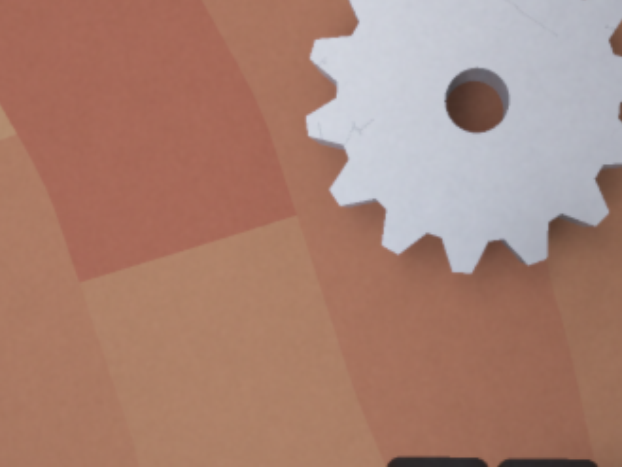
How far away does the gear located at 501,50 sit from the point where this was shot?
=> 0.104 metres
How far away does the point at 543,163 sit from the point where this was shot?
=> 0.103 metres
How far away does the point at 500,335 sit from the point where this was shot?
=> 0.114 metres
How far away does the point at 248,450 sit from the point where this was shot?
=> 0.122 metres
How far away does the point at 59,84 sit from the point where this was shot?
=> 0.127 metres
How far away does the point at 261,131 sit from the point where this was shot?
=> 0.121 metres
